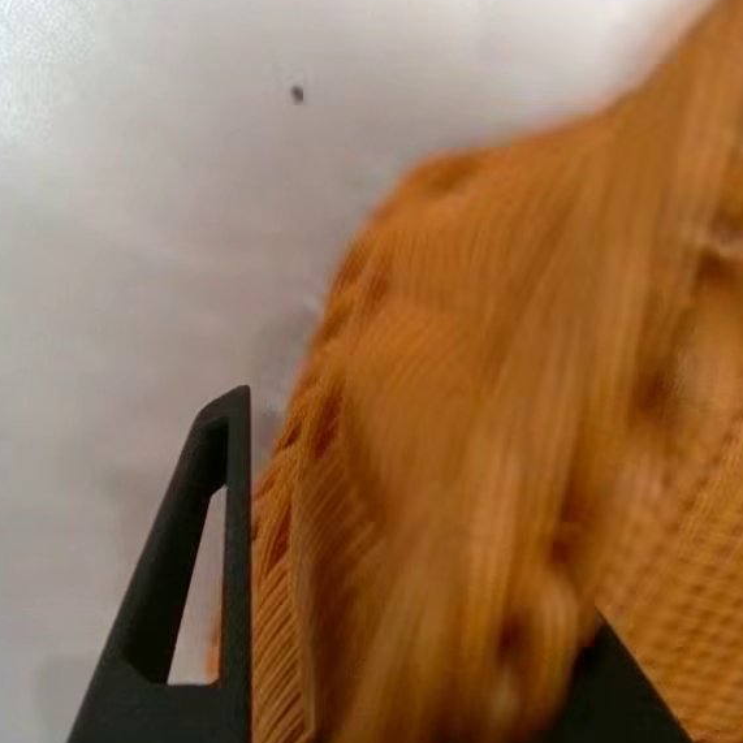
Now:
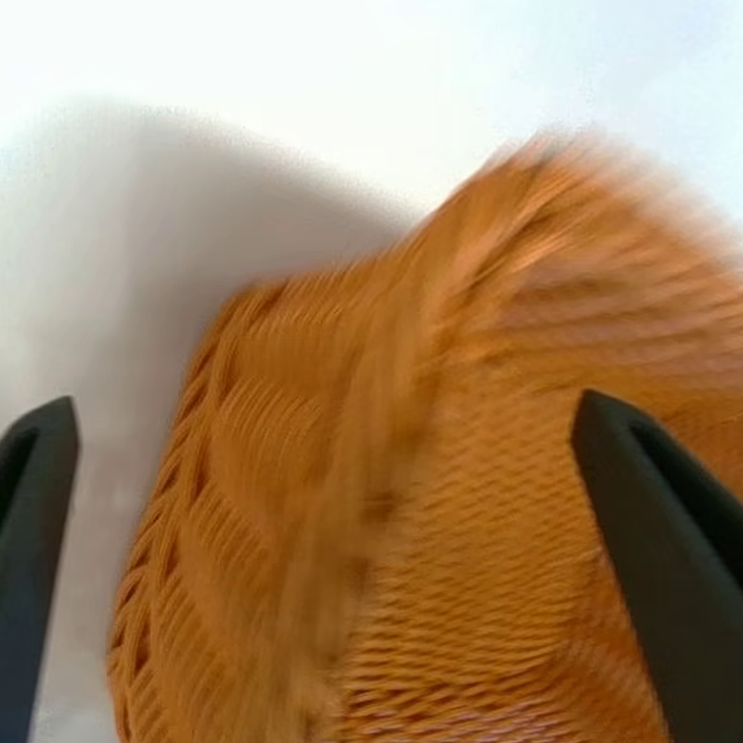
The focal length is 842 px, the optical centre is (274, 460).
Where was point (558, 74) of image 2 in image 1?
out of view
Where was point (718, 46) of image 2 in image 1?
out of view
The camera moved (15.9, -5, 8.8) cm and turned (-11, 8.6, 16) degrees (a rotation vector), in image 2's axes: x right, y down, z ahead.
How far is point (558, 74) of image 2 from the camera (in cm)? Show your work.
Match in image 1: out of view, so can't triangulate
Depth by eye ≈ 25.0 cm
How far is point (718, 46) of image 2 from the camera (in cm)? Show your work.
Match in image 1: out of view, so can't triangulate
Depth by eye ≈ 29.9 cm
